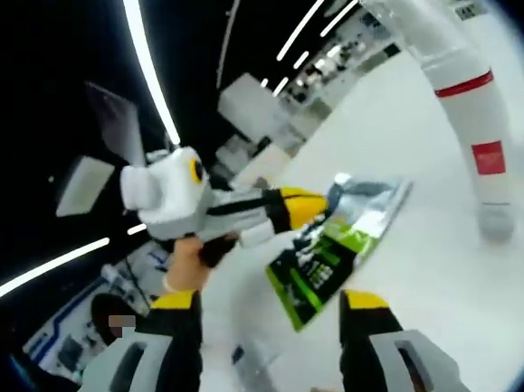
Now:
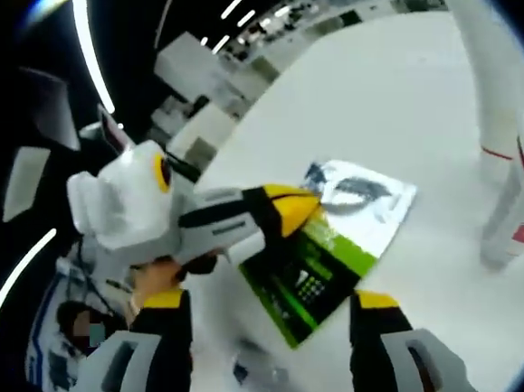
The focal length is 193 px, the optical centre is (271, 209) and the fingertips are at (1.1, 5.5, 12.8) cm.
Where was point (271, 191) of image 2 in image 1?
[285, 192]
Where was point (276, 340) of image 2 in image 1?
[283, 325]
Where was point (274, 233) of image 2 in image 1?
[283, 224]
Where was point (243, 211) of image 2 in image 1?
[259, 206]
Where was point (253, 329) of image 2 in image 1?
[265, 315]
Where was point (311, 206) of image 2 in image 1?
[322, 206]
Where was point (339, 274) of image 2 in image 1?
[344, 258]
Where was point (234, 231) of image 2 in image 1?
[249, 219]
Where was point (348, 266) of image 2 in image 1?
[353, 250]
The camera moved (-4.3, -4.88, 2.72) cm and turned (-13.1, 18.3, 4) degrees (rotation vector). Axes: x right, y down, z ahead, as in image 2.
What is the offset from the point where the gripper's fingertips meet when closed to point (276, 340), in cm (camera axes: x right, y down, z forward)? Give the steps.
Match in image 1: (283, 325)
Lens distortion: too large to triangulate
Depth ≈ 14.2 cm
Right of the camera ≈ 0.4 cm
Down from the camera ≈ 11.7 cm
Offset = (right, down, depth) - fingertips = (0.4, 11.7, 14.2) - (1.1, 5.5, 12.8) = (-0.7, 6.2, 1.4) cm
Between the fingers? no
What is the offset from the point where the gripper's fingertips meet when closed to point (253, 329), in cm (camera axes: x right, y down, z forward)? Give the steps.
Match in image 1: (265, 315)
Lens distortion: too large to triangulate
Depth ≈ 16.3 cm
Right of the camera ≈ -1.8 cm
Down from the camera ≈ 11.9 cm
Offset = (right, down, depth) - fingertips = (-1.8, 11.9, 16.3) - (1.1, 5.5, 12.8) = (-2.9, 6.4, 3.5) cm
Between the fingers? no
